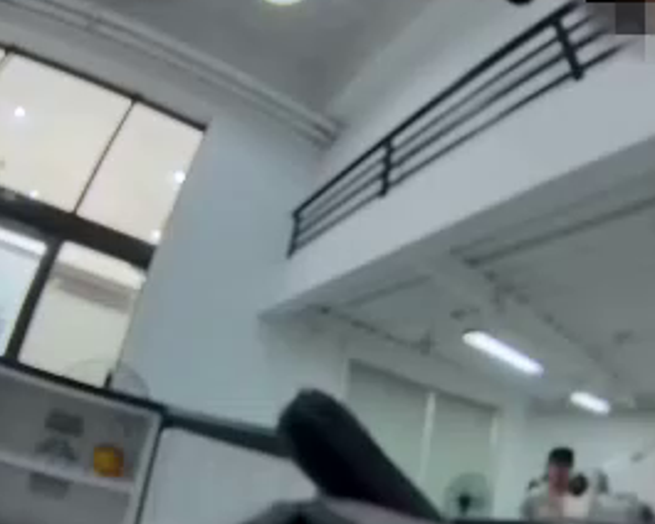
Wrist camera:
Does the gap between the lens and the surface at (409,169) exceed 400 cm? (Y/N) N.
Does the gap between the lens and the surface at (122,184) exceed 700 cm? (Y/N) N.
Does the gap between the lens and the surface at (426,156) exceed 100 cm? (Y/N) Y.
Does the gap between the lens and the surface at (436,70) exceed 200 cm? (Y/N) Y.
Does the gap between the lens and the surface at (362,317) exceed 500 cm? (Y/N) N.
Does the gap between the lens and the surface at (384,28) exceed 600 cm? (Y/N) N.
